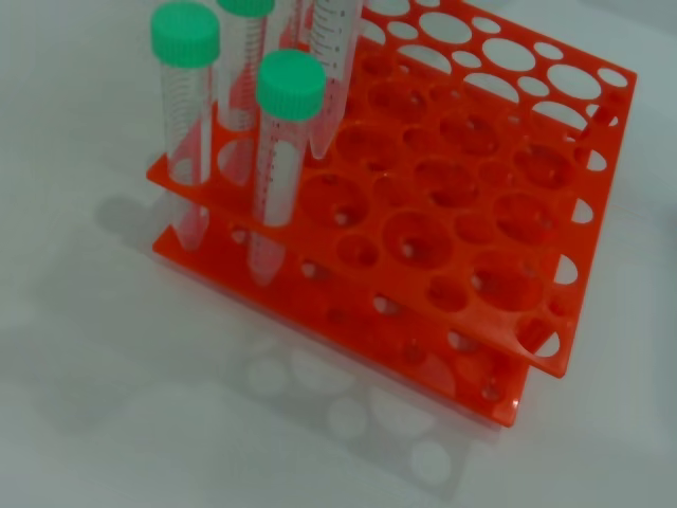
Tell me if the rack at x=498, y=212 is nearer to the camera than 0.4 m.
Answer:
yes
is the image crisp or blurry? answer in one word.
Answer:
blurry
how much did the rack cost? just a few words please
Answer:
can't tell from the photo
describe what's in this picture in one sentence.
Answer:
a red plastic rack with round holes sits on a pale surface, holding a few clear tubes, some with green caps, at one end.
